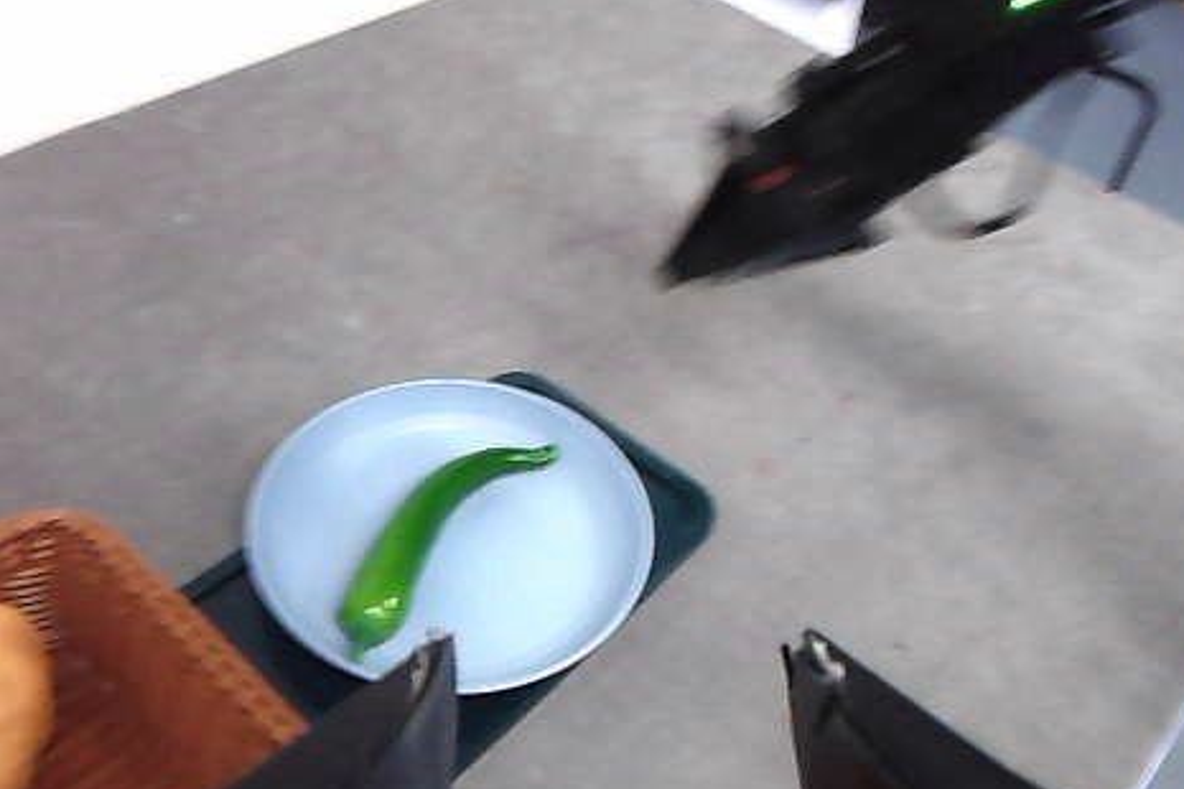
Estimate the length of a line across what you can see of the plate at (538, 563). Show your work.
Actual span ≈ 20.8 cm
Edges: (245, 535), (653, 535)
Span in the image = 653 - 245 = 408 px
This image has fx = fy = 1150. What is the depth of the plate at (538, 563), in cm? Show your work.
Depth = focal length × actual span / span in the image = 1150 × 20.8 / 408 = 58.6 cm
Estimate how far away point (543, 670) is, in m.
0.55
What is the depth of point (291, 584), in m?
0.58
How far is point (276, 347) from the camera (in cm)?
69.3
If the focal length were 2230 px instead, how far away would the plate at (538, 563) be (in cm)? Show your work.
Depth = focal length × actual span / span in the image = 2230 × 20.8 / 408 = 113.7 cm
